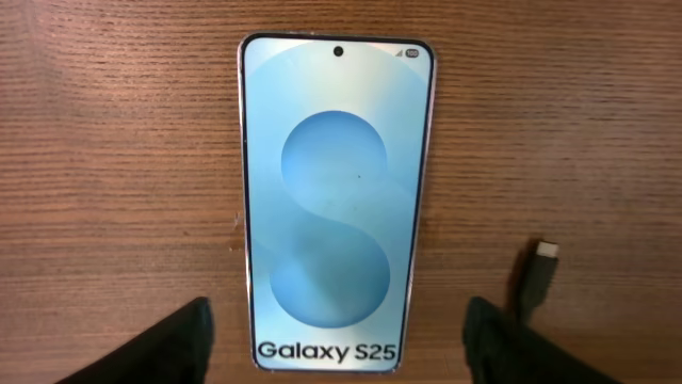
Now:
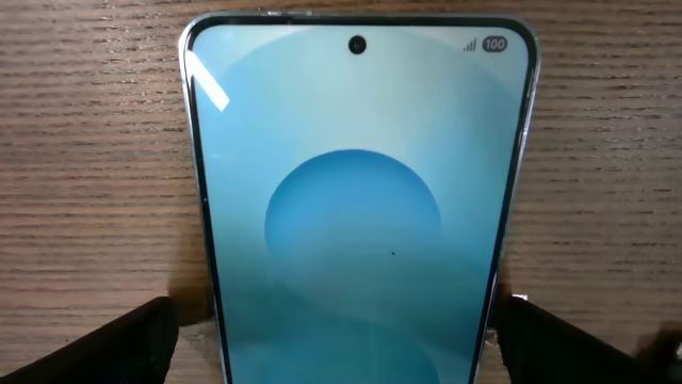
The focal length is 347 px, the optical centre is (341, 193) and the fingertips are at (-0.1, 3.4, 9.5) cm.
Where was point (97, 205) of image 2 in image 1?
[169, 148]
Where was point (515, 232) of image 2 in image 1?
[433, 169]
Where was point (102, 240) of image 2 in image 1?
[169, 173]
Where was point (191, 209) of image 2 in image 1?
[232, 151]
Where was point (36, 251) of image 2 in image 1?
[123, 180]
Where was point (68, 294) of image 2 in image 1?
[141, 213]
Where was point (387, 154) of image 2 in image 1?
[356, 114]
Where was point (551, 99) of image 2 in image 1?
[448, 86]
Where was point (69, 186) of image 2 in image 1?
[151, 135]
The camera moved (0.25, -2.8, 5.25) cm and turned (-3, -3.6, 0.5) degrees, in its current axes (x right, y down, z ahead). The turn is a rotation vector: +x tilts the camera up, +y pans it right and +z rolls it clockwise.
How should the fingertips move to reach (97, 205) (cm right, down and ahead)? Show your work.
Match in image 1: (169, 148)
Lens distortion: small
With the camera's turn undone = (169, 148) rotated by (3, 3.6, -0.5) degrees = (194, 132)
Parallax in x = 194 − 97 = 97 px
Pixels from centre = 194 − 341 = -147 px
Depth = (focal length × move right − pixels from centre × move ahead) ÷ parallax = (347 × 0.25 − (-147) × 5.25) ÷ 97 = (86.75 − (-771.75)) ÷ 97 = 858.5 ÷ 97 = 8.9 cm
Right of the camera = (x − centre x) × depth ÷ focal length = (97 − 341) × 8.9 ÷ 347 = -6.3 cm
Down from the camera = (y − centre y) × depth ÷ focal length = (205 − 193) × 8.9 ÷ 347 = 0.3 cm
Offset = (right, down, depth) − fingertips = (-6.3, 0.3, 8.9) − (-0.1, 3.4, 9.5) = (-6.2, -3.1, -0.6) cm
Between the fingers? no
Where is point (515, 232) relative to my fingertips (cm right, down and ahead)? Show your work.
Match in image 1: (433, 169)
Lens distortion: small
With the camera's turn undone = (433, 169) rotated by (3, 3.6, -0.5) degrees = (457, 149)
Parallax in y = 149 − 232 = -83 px
Pixels from centre = 149 − 193 = -44 px
Depth = (focal length × move down − pixels from centre × move ahead) ÷ parallax = (347 × (-2.8) − (-44) × 5.25) ÷ (-83) = (-971.6 − (-231)) ÷ (-83) = -740.6 ÷ (-83) = 8.9 cm
Right of the camera = (x − centre x) × depth ÷ focal length = (515 − 341) × 8.9 ÷ 347 = 4.5 cm
Down from the camera = (y − centre y) × depth ÷ focal length = (232 − 193) × 8.9 ÷ 347 = 1.0 cm
Offset = (right, down, depth) − fingertips = (4.5, 1.0, 8.9) − (-0.1, 3.4, 9.5) = (4.6, -2.4, -0.6) cm
Between the fingers? no
